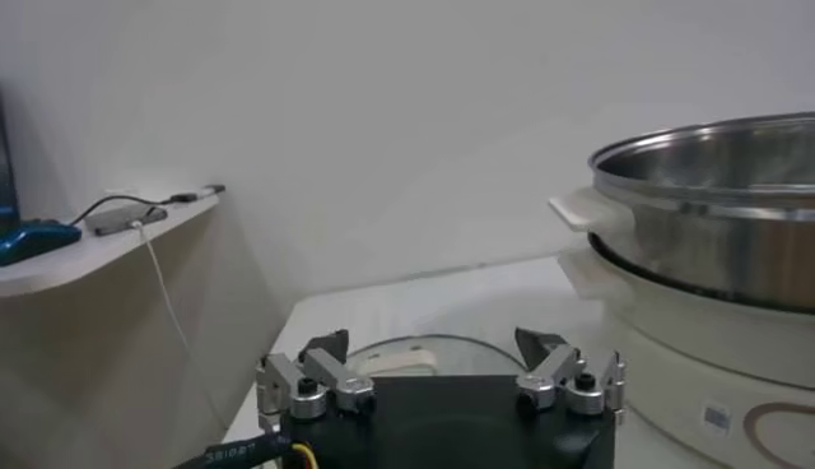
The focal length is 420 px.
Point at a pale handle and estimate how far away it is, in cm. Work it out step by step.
Pixel: (587, 210)
Opposite edges: (554, 210), (630, 210)
Size in pixels = 630 - 554 = 76 px
True size: about 6.1 cm
Depth = focal length * true size / size in pixels = 420 * 6.1 / 76 = 33.7 cm
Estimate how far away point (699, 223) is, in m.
0.263
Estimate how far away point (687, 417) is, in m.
0.319
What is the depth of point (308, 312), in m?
0.699
